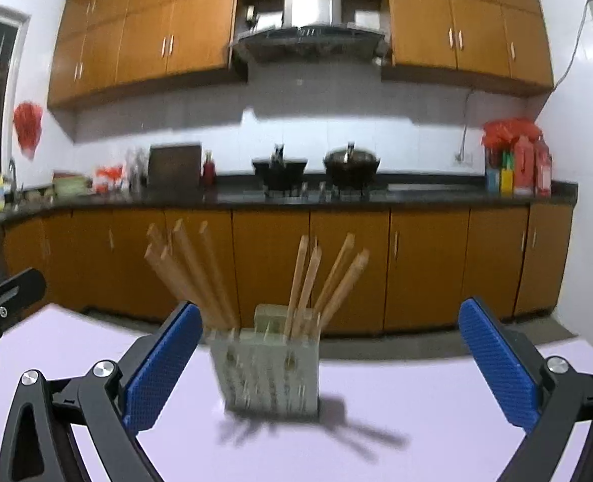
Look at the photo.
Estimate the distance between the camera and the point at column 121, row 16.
About 1.45 metres
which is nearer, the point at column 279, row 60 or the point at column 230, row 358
The point at column 230, row 358
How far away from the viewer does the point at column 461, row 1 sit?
About 1.24 metres
